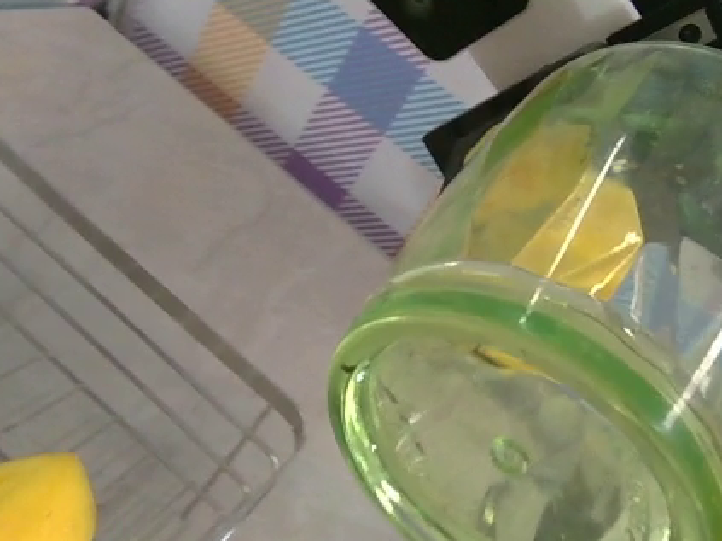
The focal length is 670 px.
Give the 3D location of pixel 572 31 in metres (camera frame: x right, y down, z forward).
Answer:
(0.064, -0.073, 0.196)

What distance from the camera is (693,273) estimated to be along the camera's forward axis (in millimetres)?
89

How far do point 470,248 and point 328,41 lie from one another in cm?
71.5

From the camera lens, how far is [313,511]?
0.469 m

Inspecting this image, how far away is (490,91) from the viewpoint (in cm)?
69.8

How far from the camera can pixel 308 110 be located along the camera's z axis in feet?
2.638

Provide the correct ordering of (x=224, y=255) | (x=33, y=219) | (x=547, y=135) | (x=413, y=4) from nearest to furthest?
(x=547, y=135)
(x=413, y=4)
(x=33, y=219)
(x=224, y=255)

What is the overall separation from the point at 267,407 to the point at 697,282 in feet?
1.421

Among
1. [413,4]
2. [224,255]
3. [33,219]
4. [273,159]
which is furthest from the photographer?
[273,159]

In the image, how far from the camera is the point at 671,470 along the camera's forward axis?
0.246 ft

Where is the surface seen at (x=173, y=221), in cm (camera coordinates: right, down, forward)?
(-16.5, -4.4, 60.8)

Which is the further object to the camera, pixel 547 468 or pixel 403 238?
pixel 403 238

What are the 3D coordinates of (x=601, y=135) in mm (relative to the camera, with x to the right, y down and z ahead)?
(39, -22, 105)

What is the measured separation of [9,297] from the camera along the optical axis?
473mm

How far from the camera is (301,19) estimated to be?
2.511ft

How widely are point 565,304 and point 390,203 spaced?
0.727 meters

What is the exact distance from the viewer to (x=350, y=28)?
743mm

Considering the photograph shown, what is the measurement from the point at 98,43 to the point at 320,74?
0.805 feet

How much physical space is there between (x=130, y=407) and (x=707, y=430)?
1.423ft

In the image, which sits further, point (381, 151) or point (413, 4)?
point (381, 151)

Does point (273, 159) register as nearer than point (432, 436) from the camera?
No

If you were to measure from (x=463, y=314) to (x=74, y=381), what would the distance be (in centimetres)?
42.1

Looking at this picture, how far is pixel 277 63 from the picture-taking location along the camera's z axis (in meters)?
0.801
